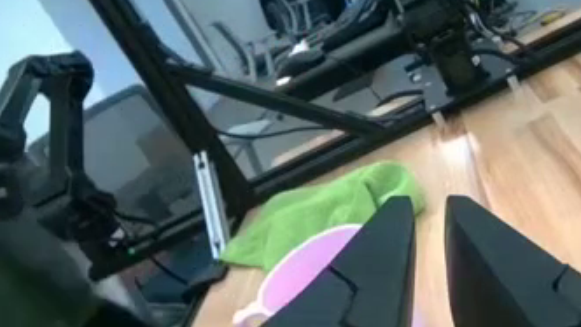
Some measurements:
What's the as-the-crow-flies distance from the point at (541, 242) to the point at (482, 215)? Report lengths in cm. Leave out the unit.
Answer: 35.4
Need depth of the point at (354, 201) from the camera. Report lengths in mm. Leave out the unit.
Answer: 563
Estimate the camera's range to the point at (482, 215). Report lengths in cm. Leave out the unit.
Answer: 9.3
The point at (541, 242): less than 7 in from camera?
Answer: No.
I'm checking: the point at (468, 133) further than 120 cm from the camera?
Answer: No.
